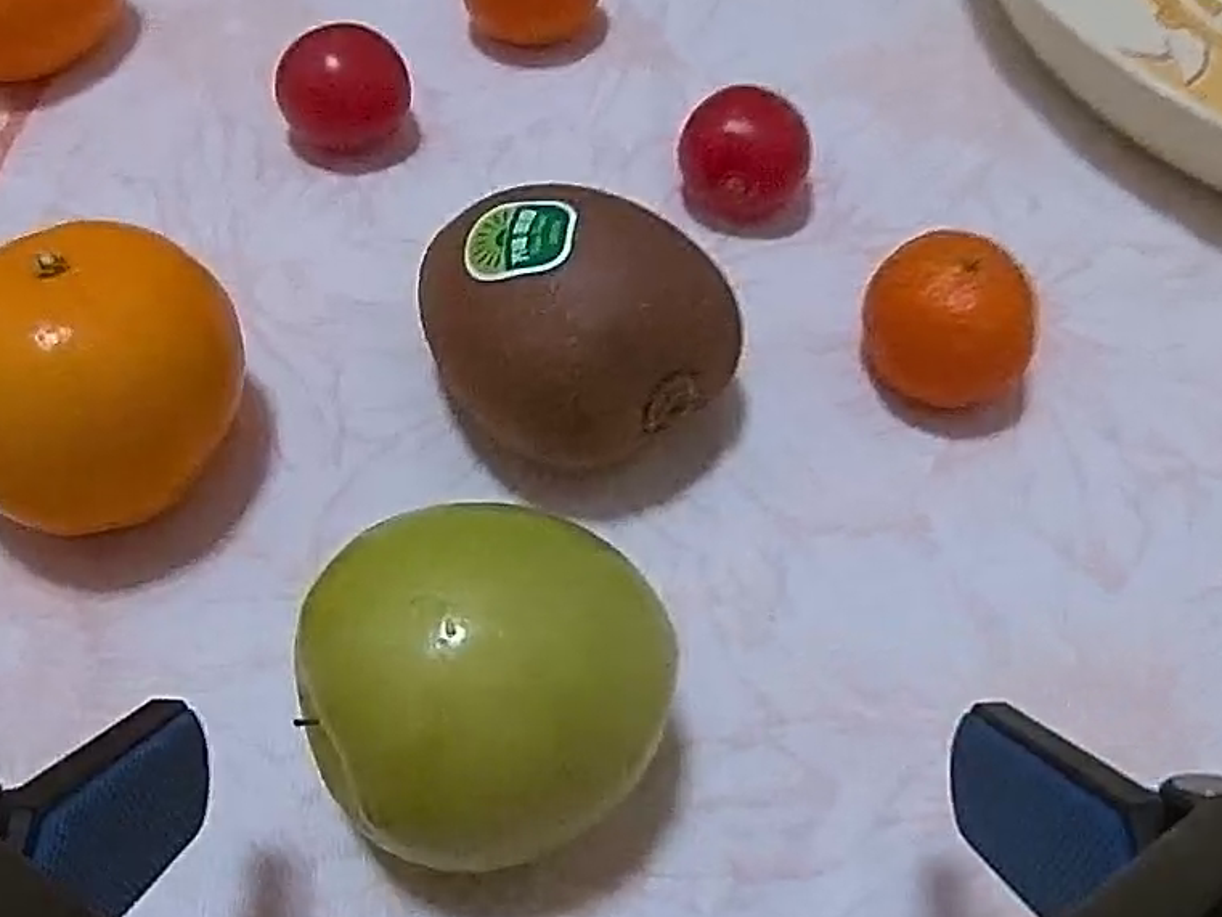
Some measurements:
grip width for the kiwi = 5.1 cm.
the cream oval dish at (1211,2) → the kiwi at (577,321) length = 28.4 cm.
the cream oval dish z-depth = 34.3 cm.
